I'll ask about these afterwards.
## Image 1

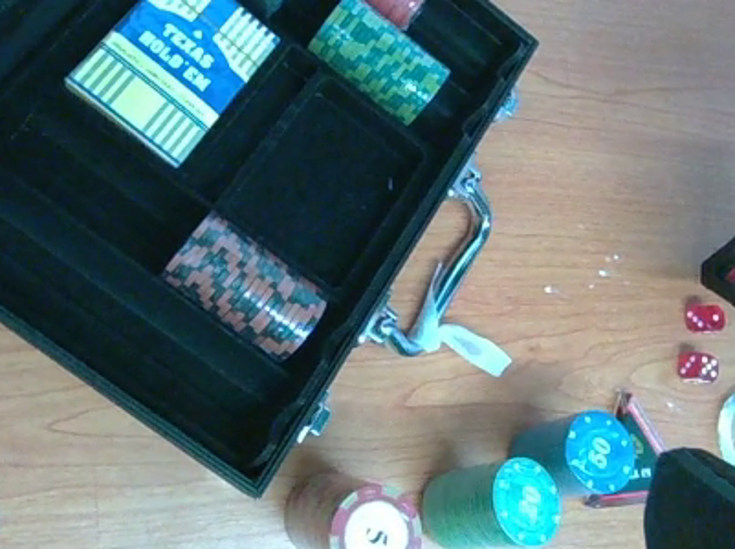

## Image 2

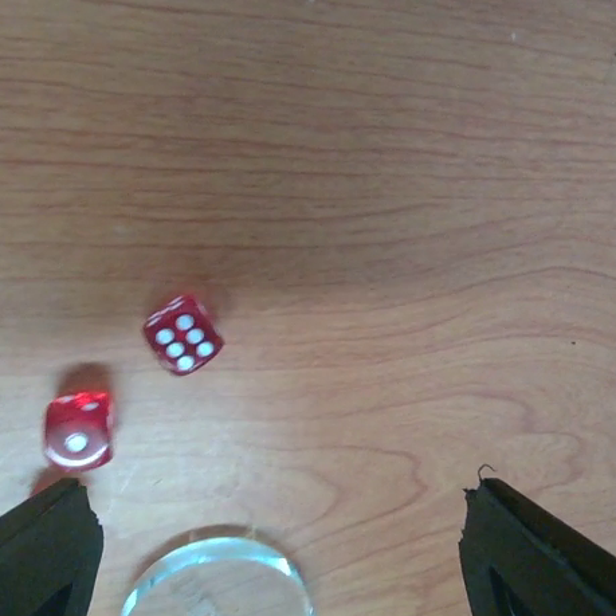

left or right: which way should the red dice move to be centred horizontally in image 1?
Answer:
left
